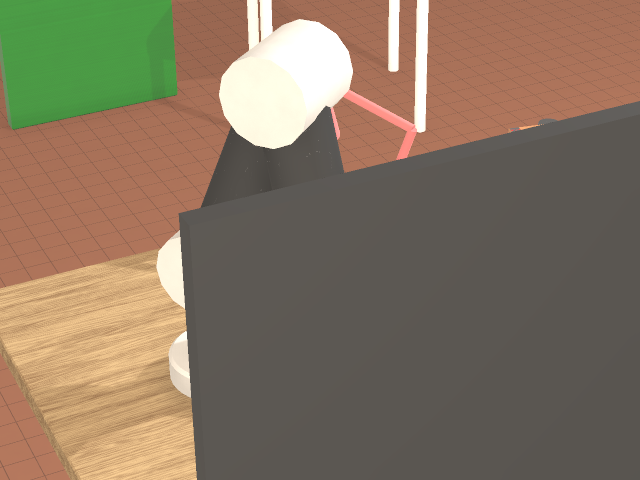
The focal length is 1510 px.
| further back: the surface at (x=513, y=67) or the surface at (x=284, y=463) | surface at (x=513, y=67) |
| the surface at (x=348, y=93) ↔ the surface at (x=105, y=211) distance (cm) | 160 |
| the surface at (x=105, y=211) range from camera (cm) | 347 |
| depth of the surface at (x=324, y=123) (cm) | 154 |
